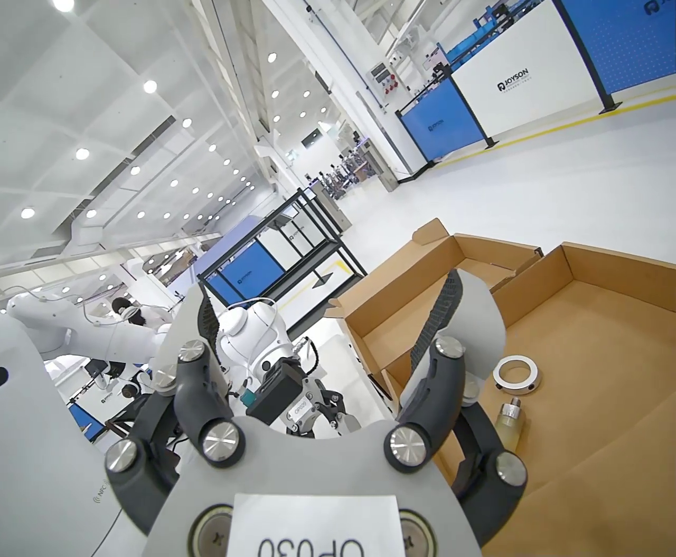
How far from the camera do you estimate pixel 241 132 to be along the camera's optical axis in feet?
18.58

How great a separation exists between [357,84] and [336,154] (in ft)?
9.53

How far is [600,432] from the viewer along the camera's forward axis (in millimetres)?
220

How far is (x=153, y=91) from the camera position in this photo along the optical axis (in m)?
3.44

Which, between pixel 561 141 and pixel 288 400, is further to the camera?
pixel 561 141

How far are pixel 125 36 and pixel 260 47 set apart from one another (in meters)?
1.82

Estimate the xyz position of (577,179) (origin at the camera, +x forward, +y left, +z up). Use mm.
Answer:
(1663, -1697, 691)

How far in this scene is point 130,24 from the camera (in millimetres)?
2466

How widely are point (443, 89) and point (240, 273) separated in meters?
3.24

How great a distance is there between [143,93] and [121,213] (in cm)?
270.3

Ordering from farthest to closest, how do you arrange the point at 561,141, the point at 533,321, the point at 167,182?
the point at 167,182, the point at 561,141, the point at 533,321

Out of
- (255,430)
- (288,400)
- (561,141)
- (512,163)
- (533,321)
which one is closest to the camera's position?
(255,430)

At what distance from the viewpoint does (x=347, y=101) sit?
3.15m

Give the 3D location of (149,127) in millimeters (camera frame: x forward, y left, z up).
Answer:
(3963, 3094, 2495)

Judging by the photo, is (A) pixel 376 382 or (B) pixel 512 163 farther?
(B) pixel 512 163

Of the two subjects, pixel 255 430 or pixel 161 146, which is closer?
pixel 255 430

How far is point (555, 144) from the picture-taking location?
2261 mm

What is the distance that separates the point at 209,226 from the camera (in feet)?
19.98

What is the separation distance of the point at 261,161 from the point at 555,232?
5.98m

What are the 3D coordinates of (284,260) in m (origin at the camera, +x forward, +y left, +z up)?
(2.366, 0.474, 0.141)

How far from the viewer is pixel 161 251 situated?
5.73 metres

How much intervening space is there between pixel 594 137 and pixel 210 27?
409.3 centimetres

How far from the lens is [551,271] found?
362 millimetres
